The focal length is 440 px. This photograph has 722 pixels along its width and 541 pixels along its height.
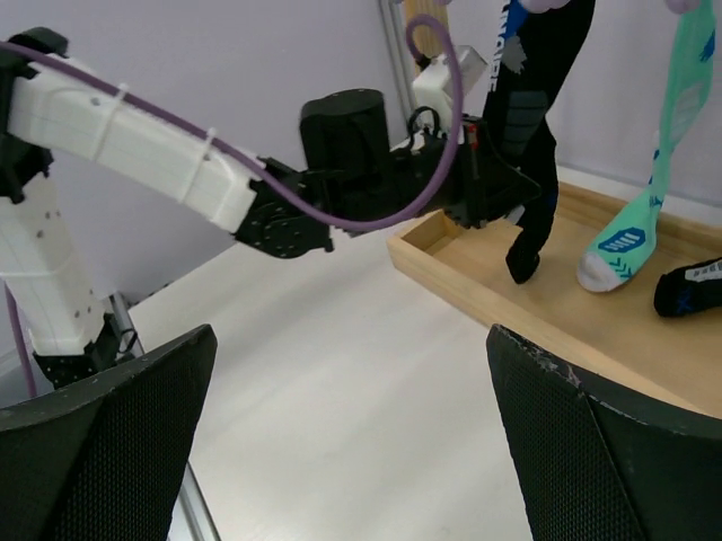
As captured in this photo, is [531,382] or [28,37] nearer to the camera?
[531,382]

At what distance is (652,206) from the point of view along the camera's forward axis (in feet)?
1.613

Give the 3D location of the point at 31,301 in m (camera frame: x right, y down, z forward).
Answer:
(-0.329, 0.027, 0.436)

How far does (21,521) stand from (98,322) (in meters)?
0.505

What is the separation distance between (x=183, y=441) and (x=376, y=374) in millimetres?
408

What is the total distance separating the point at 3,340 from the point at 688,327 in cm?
99.5

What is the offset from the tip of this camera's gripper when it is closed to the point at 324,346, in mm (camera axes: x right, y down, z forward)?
(-44, 74, 425)

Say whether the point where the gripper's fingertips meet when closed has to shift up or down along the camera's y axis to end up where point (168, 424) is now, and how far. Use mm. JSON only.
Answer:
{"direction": "down", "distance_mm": 18}

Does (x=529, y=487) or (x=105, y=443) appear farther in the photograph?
(x=529, y=487)

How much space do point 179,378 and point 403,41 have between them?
953 millimetres

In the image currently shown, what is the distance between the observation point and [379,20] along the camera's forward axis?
0.889m

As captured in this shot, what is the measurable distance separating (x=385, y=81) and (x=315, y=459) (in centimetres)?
79.4

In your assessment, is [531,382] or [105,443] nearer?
[105,443]

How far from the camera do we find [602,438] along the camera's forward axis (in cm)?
8.1

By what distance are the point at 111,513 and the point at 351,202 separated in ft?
1.046

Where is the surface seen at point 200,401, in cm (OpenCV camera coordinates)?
(-4.9, 3.9, 13.5)

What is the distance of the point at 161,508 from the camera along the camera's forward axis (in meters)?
0.108

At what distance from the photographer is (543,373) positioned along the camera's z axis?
106 mm

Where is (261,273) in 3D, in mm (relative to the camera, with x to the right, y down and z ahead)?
(-166, -1, 737)

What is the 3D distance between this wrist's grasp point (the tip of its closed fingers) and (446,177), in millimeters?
281

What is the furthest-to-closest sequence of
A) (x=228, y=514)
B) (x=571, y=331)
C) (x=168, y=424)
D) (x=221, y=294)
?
(x=221, y=294)
(x=571, y=331)
(x=228, y=514)
(x=168, y=424)

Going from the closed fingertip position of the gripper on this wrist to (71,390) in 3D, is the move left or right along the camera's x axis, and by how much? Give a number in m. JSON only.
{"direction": "left", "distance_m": 0.056}

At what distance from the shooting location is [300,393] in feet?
1.732

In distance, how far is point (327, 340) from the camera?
580 mm

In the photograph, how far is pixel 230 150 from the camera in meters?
0.369

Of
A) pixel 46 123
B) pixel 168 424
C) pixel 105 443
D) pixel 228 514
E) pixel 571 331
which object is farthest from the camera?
pixel 571 331

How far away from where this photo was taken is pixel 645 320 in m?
0.467
